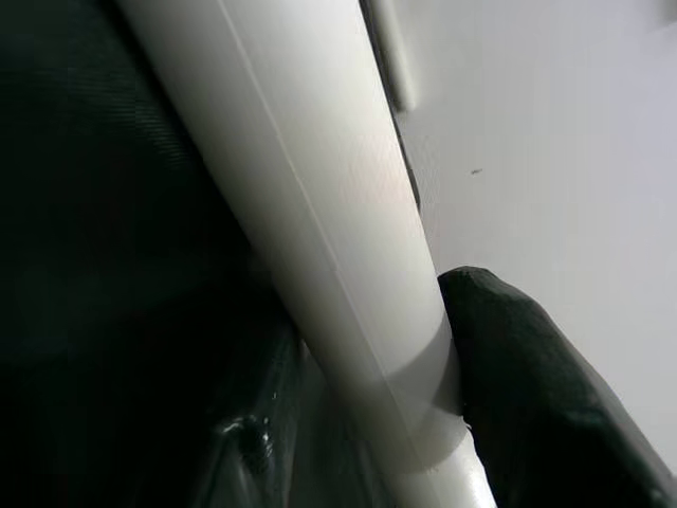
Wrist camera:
- Is the separation between the surface at (231, 182) and the camera under 3 centimeters?
- No.
- How far into the scene is the point at (317, 211), counting from the camera (cm)?
- 6.3 centimeters.
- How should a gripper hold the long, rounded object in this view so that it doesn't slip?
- Grip it firmly across its width from opposite sides, since its surface looks smooth and round.
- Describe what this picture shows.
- A close-up of a smooth white tube-like object running diagonally between dark gripper fingers, with a pale, plain surface behind it on the right.
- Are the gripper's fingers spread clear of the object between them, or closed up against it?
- The dark finger on the right looks closed up against the object.
